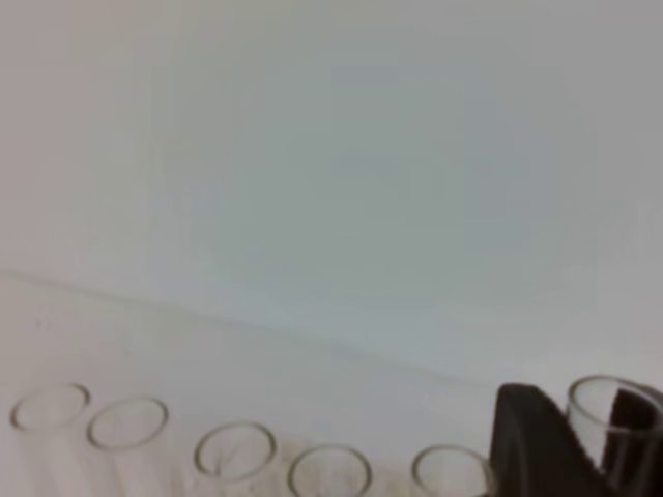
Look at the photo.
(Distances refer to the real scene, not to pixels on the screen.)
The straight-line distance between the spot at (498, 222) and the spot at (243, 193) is 5.7 inches.
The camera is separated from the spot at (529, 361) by 14.0 inches.
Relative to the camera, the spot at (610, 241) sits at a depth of 12.3 inches.
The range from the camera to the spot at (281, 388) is 14.1 inches.
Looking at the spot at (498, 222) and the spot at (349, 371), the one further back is the spot at (349, 371).
